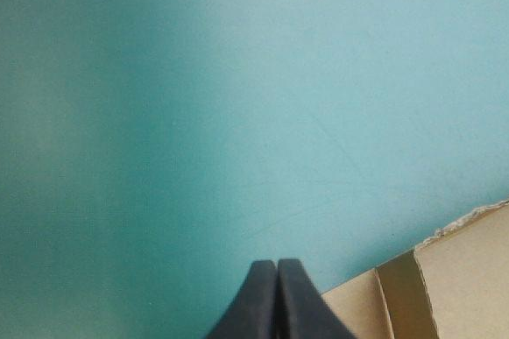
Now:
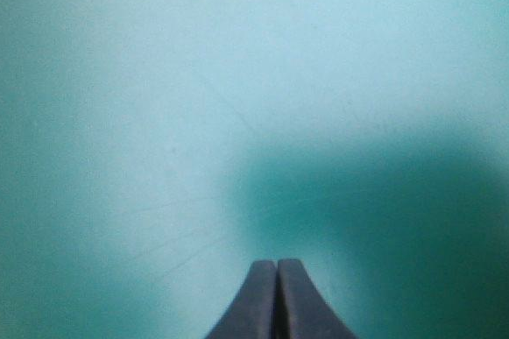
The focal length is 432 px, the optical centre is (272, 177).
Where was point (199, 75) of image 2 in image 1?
[289, 90]
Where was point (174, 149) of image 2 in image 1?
[267, 144]
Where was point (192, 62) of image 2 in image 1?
[285, 81]
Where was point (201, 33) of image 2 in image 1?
[294, 59]
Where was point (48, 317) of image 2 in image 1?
[174, 253]
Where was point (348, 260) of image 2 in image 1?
[406, 241]
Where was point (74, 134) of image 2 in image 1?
[199, 131]
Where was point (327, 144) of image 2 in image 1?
[393, 144]
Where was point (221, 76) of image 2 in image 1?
[306, 91]
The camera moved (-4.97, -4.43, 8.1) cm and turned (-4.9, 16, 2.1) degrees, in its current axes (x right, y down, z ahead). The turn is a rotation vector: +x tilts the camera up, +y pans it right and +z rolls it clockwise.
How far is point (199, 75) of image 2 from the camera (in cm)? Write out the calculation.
Match in image 1: (289, 90)
Lens distortion: small
With the camera's turn undone = (289, 90) rotated by (4.9, -16, -2.1) degrees = (161, 49)
Shift in x = 161 - 199 = -38 px
Pixels from centre = 161 - 272 = -111 px
Depth = (focal length × move right - pixels from centre × move ahead) / shift = (432 × (-4.97) - (-111) × 8.1) / (-38) = (-2147.04 - (-899.1)) / (-38) = -1247.94 / (-38) = 32.8 cm
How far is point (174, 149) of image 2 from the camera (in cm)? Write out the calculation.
Match in image 1: (267, 144)
Lens distortion: small
With the camera's turn undone = (267, 144) rotated by (4.9, -16, -2.1) degrees = (140, 106)
Shift in y = 106 - 149 = -43 px
Pixels from centre = 106 - 177 = -71 px
Depth = (focal length × move down - pixels from centre × move ahead) / shift = (432 × (-4.43) - (-71) × 8.1) / (-43) = (-1913.76 - (-575.1)) / (-43) = -1338.66 / (-43) = 31.1 cm
